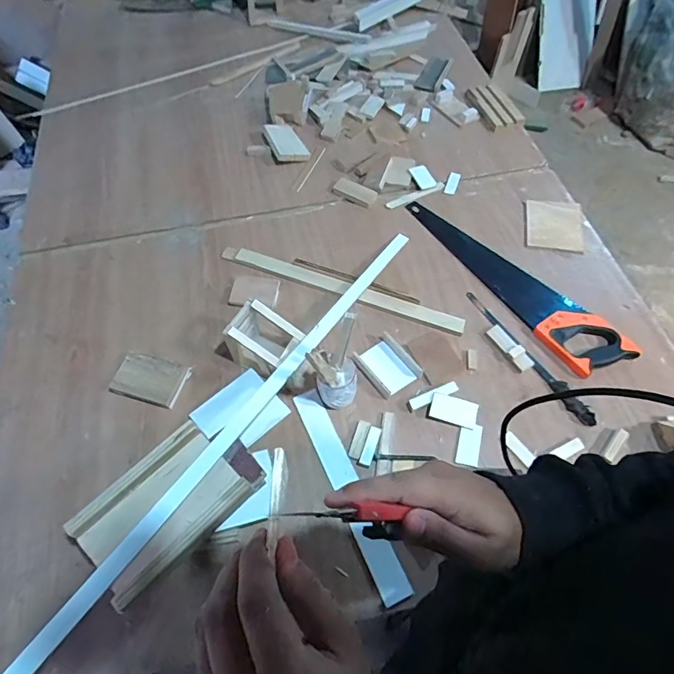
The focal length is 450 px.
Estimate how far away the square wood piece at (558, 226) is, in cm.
96.1
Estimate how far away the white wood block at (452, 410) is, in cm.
74.5
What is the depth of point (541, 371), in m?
0.80
